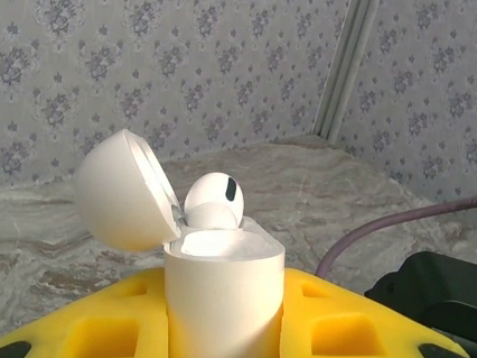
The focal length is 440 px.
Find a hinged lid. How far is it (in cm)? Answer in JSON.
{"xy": [127, 202], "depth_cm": 6.9}
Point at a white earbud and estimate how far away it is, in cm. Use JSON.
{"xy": [214, 204], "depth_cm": 9.7}
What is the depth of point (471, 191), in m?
0.78
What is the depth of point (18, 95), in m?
0.56
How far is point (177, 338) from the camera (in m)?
0.07
